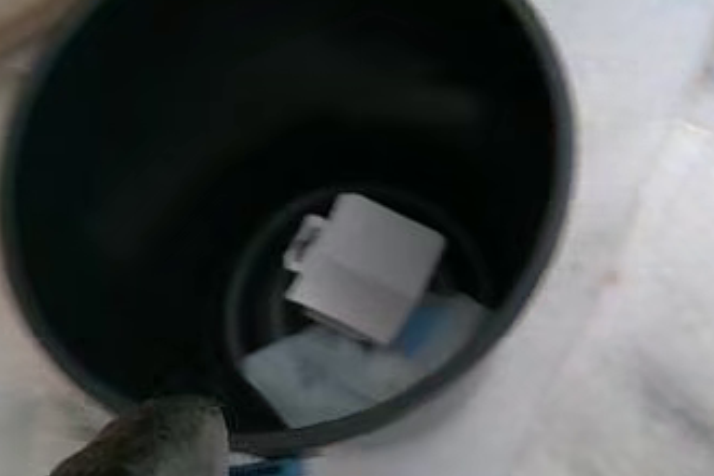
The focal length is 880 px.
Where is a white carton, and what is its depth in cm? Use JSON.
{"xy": [366, 271], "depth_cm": 66.8}
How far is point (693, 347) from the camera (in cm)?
64.8
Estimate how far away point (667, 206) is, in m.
0.670
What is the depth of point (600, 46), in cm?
69.9
